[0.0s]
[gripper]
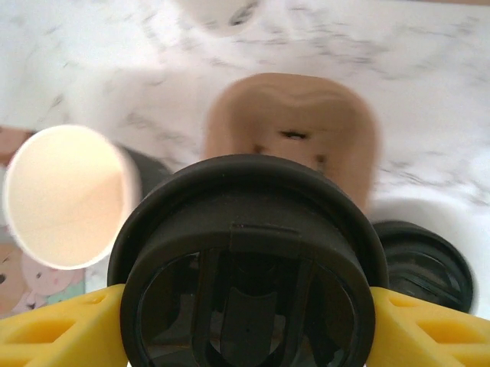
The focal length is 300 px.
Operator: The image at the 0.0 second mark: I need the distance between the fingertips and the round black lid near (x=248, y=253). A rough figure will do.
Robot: approximately 3 cm
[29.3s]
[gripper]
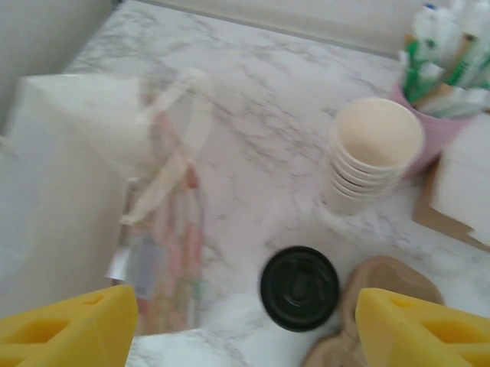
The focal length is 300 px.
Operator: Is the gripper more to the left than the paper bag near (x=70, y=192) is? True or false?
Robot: false
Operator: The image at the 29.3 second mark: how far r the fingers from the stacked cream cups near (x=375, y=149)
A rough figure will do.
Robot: approximately 27 cm
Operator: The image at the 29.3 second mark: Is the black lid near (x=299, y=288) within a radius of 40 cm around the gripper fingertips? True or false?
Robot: true
